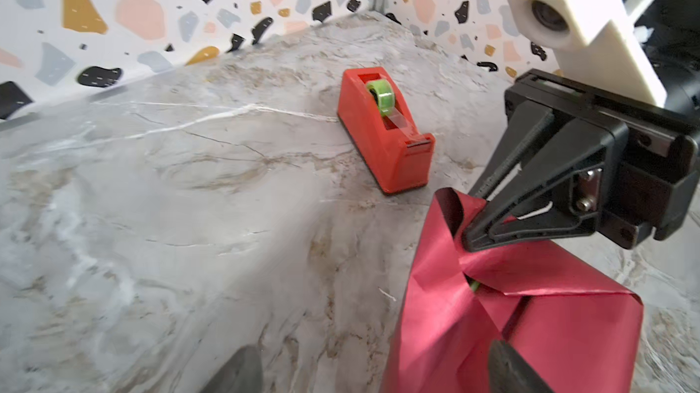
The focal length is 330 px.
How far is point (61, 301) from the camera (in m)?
0.248
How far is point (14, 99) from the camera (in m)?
0.372
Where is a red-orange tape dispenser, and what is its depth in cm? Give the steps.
Location: (385, 135)
Edges: (352, 69), (421, 186)
Apparent size = sqrt((421 - 352)^2 + (186 - 69)^2) = 136 px
Physical size: about 16.0 cm
Depth = focal length * physical size / apparent size = 330 * 16.0 / 136 = 38.8 cm
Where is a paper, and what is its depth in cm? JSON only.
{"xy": [550, 341], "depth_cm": 15.2}
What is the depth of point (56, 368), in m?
0.222
